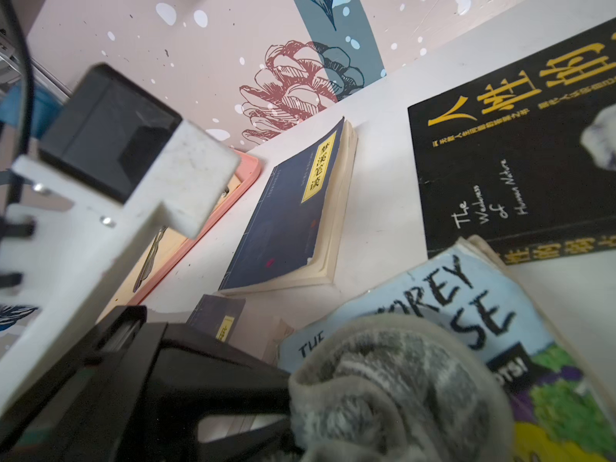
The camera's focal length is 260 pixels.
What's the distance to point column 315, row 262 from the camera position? 18.9 cm
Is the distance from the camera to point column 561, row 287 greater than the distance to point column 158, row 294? no
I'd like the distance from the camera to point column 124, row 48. 49.8 cm
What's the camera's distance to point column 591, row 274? 10.6 cm
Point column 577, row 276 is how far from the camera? 10.8 cm
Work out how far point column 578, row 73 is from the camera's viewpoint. 17.2 cm
